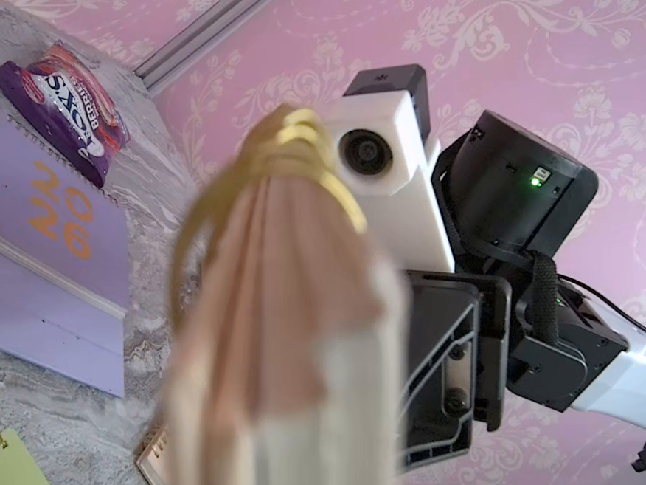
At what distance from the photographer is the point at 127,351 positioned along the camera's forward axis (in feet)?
1.42

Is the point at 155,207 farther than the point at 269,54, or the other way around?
the point at 269,54

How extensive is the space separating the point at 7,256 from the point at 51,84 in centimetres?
19.5

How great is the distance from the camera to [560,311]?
30.4 centimetres

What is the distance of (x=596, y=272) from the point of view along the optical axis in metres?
0.77

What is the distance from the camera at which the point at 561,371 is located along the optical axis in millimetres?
290

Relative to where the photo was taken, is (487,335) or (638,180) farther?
(638,180)

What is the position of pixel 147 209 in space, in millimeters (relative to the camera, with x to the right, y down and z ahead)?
(-221, -37, 604)

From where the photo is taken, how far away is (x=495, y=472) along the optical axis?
0.79 metres

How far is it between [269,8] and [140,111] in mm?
276

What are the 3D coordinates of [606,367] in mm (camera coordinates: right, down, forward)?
(164, 70, 305)

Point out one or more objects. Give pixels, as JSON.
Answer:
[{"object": "raised peach calendar", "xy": [286, 382]}]

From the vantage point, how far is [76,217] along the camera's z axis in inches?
17.33

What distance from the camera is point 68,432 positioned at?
12.99 inches

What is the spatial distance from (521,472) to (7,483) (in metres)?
0.75

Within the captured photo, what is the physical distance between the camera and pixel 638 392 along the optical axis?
320mm

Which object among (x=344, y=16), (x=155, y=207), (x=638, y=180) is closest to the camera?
(x=155, y=207)

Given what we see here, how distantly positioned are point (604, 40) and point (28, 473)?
842mm
